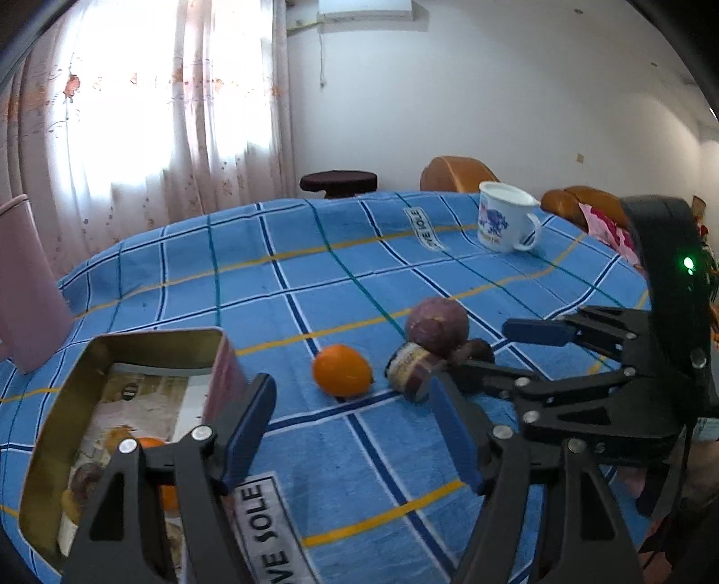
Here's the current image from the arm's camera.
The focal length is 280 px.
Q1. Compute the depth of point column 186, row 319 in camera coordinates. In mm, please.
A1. 255

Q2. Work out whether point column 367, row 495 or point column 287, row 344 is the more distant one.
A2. point column 287, row 344

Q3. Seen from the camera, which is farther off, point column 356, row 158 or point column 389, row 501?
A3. point column 356, row 158

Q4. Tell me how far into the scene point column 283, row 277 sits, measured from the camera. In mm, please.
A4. 318

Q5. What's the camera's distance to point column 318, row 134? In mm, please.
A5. 2114

